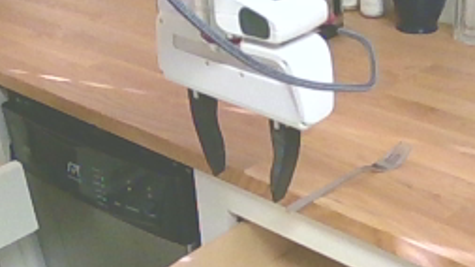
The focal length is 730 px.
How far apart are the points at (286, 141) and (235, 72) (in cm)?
7.8
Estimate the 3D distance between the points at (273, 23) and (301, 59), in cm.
3.8
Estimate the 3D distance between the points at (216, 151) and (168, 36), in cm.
12.5
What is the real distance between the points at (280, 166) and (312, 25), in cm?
14.4
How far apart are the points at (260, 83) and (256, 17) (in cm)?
7.0
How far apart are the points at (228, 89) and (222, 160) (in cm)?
10.6
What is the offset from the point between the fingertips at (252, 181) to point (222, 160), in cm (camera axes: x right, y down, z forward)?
-3.2, -2.2, 1.5
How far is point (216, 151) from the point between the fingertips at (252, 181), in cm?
4.8
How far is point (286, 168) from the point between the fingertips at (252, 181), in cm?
6.4
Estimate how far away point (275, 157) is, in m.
0.692
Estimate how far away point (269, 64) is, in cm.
63.3
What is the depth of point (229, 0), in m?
0.599
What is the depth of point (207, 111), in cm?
73.0
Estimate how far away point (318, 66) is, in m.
0.616
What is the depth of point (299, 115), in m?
0.632
